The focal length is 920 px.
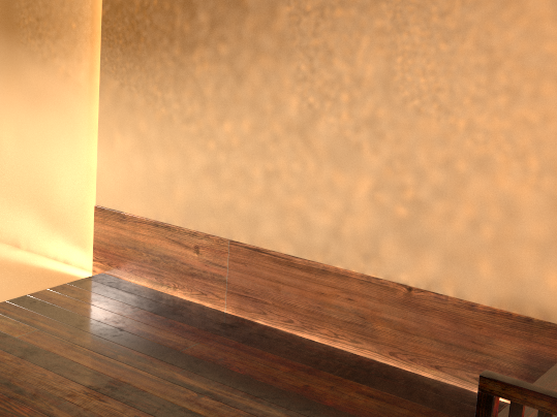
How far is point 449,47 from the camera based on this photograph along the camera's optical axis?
3211 mm

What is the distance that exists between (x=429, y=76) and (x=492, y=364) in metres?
1.02

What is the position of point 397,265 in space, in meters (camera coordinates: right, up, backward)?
(0.43, -0.21, -3.46)

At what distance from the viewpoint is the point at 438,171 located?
10.8 feet

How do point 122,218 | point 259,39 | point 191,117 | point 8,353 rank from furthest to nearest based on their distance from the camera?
1. point 122,218
2. point 191,117
3. point 259,39
4. point 8,353

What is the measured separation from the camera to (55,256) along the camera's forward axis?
459 cm

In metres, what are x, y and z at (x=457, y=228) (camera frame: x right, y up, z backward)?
(0.62, -0.07, -3.30)

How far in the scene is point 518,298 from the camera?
322cm

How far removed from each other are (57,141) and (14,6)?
729 millimetres

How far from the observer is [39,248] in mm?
4645

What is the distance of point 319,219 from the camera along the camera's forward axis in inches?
142

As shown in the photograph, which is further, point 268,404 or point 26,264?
point 26,264

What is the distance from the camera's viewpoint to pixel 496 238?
3.23 metres

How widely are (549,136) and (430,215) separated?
0.51 metres

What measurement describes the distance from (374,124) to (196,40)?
35.1 inches

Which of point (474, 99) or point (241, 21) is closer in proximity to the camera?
point (474, 99)

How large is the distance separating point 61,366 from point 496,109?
1751 millimetres

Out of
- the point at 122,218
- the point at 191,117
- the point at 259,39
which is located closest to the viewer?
the point at 259,39

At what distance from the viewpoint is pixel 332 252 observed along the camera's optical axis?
3.61 m

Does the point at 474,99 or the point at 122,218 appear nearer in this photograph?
the point at 474,99

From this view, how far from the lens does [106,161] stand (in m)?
4.21

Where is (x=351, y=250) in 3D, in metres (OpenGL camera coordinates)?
(0.28, -0.16, -3.55)

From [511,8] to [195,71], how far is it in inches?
53.3
